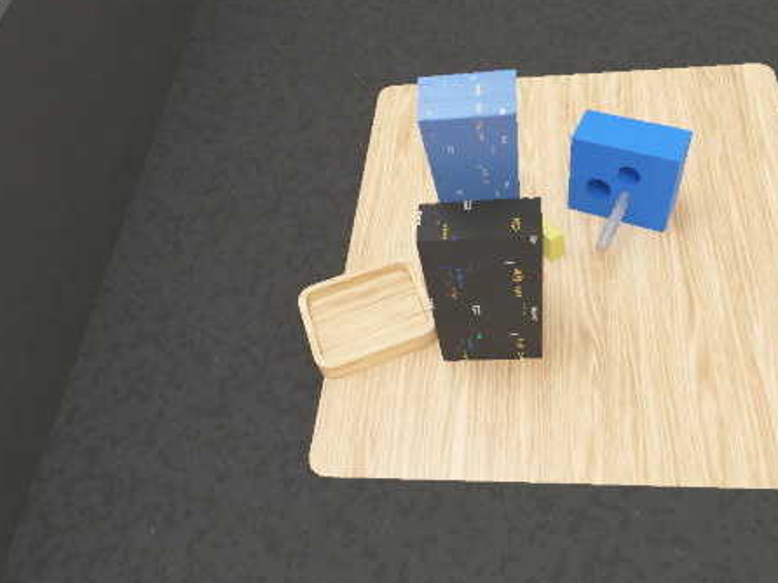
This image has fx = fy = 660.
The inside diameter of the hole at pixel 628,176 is 2 cm.
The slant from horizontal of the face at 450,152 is 74°.
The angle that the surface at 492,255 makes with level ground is 90°.
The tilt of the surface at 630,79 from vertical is 90°.
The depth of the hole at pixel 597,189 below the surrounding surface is 2 cm.
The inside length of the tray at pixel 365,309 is 10 cm.
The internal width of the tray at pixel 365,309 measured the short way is 8 cm.
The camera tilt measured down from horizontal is 51°.
